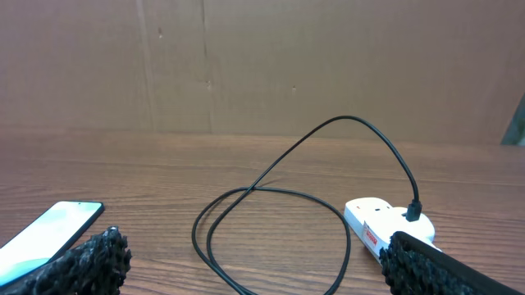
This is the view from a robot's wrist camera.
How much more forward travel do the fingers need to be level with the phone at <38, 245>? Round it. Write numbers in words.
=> seventeen centimetres
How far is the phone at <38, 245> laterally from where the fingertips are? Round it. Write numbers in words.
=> twenty-seven centimetres to the left
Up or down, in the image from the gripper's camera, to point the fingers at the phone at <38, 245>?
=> down
